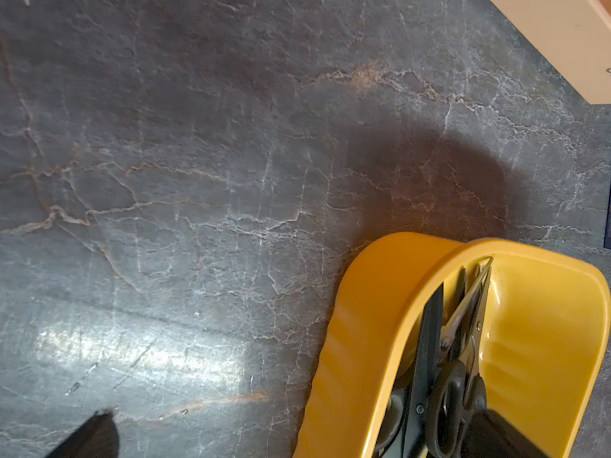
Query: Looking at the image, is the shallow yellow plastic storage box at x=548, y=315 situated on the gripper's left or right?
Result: right
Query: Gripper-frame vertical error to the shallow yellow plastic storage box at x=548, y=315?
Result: You'd move 66 millimeters down.
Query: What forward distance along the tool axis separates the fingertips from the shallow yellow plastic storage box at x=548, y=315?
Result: Something like 121 millimeters.
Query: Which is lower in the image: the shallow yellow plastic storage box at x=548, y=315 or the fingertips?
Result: The fingertips are lower in the image.
